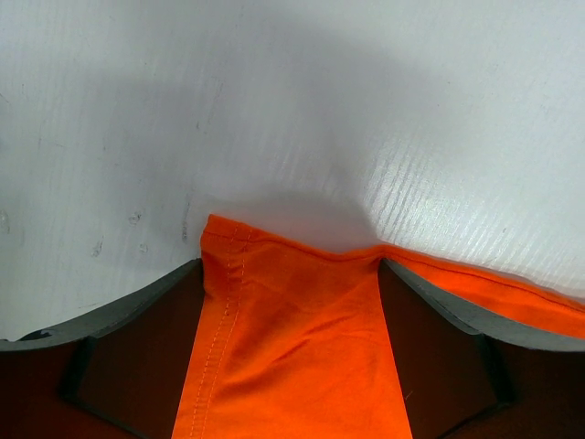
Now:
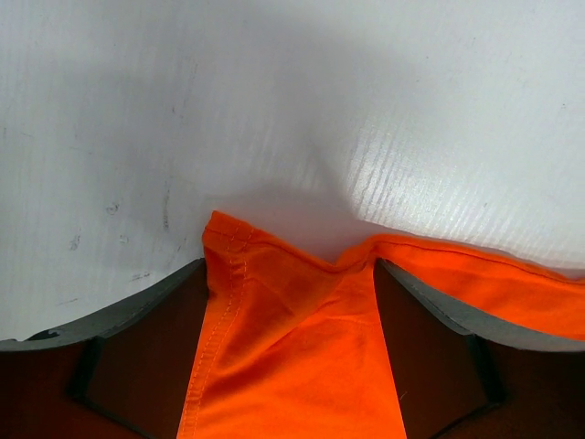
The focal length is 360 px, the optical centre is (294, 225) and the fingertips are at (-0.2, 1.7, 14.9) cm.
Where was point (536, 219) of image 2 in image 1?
[557, 247]
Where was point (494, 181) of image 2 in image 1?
[513, 206]
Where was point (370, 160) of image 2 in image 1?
[388, 181]
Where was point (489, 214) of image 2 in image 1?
[508, 239]
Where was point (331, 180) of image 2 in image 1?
[348, 200]
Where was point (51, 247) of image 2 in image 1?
[75, 253]
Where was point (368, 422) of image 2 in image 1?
out of view
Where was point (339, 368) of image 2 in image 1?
[349, 385]
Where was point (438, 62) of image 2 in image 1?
[460, 87]
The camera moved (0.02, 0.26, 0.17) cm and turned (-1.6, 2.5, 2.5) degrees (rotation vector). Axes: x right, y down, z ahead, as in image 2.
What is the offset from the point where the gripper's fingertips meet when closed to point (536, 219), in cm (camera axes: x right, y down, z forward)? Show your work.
Match in image 1: (557, 247)
Lens distortion: small
Without the rotation = (557, 247) rotated by (1.6, -2.5, -2.5) degrees = (534, 226)
Parallax in y = 226 − 219 = 7 px, too small to triangulate
Depth ≈ 16.2 cm
Right of the camera = (x − centre x) × depth ÷ focal length = (536 − 294) × 16.2 ÷ 360 = 10.9 cm
Down from the camera = (y − centre y) × depth ÷ focal length = (219 − 225) × 16.2 ÷ 360 = -0.3 cm
Offset = (right, down, depth) − fingertips = (10.9, -0.3, 16.2) − (-0.2, 1.7, 14.9) = (11.1, -2.0, 1.3) cm
Would closing now pinch that exact spot? no
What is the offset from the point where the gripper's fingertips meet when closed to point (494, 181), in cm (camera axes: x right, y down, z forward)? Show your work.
Match in image 1: (513, 206)
Lens distortion: small
Without the rotation = (513, 206) rotated by (1.6, -2.5, -2.5) degrees = (491, 188)
Parallax in y = 188 − 181 = 7 px, too small to triangulate
Depth ≈ 15.2 cm
Right of the camera = (x − centre x) × depth ÷ focal length = (494 − 294) × 15.2 ÷ 360 = 8.4 cm
Down from the camera = (y − centre y) × depth ÷ focal length = (181 − 225) × 15.2 ÷ 360 = -1.9 cm
Offset = (right, down, depth) − fingertips = (8.4, -1.9, 15.2) − (-0.2, 1.7, 14.9) = (8.6, -3.6, 0.3) cm
Would closing now pinch that exact spot? no
